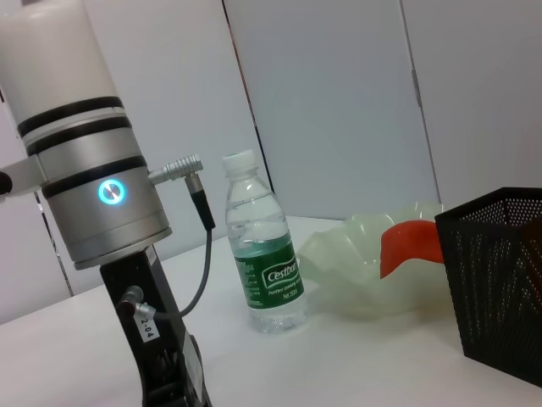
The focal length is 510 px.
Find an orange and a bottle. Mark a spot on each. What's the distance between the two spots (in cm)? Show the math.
Orange: at (411, 245), depth ≈ 47.3 cm
Bottle: at (262, 245), depth ≈ 48.1 cm
Offset across the image ≈ 13.7 cm
Depth offset = 48.1 − 47.3 = 0.8 cm
Straight-line distance = √(offset across the image² + depth offset²) = √(13.7² + 0.8²) = 13.7 cm
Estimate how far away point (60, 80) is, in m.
0.29
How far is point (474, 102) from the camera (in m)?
0.59
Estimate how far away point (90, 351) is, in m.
0.58
